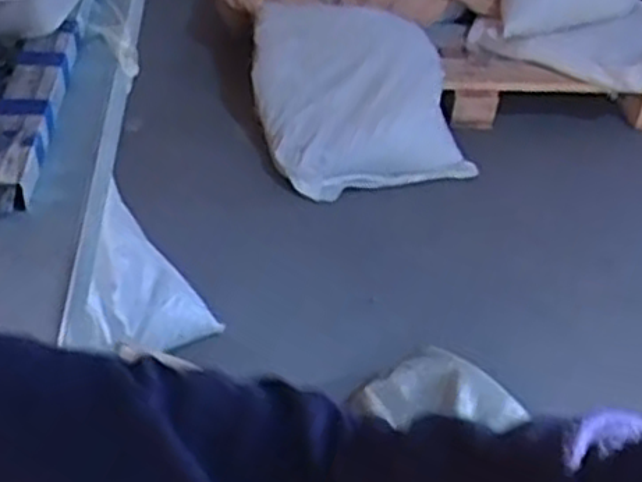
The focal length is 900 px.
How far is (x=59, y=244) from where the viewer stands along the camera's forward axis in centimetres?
48.5

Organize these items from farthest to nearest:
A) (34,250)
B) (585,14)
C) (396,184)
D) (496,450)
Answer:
(585,14) > (396,184) > (34,250) > (496,450)

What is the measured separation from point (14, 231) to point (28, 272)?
0.03 metres

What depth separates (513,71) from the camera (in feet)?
6.71

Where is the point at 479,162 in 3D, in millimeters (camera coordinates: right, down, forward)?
(348, -173, 1970)

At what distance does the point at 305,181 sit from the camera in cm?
182.9

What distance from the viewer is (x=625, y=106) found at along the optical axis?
2161mm

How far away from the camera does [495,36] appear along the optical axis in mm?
2044

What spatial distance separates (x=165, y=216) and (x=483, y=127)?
739mm

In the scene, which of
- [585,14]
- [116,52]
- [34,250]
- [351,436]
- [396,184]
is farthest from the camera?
[585,14]

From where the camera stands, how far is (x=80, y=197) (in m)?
0.52

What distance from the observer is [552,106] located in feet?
6.76

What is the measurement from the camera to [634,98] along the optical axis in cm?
214.7

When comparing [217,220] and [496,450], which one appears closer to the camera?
[496,450]

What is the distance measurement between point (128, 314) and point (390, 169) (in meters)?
0.69

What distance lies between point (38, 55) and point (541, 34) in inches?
66.06

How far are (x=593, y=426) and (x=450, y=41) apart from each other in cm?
184.4

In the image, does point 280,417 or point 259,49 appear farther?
point 259,49

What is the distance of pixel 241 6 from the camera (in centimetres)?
203.7

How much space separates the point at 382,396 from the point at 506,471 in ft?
3.73

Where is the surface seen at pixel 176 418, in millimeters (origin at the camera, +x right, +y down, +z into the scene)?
(-52, 63, 322)

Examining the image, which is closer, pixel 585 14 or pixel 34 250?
pixel 34 250

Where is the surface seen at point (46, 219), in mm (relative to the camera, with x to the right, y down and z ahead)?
(-152, -12, 499)
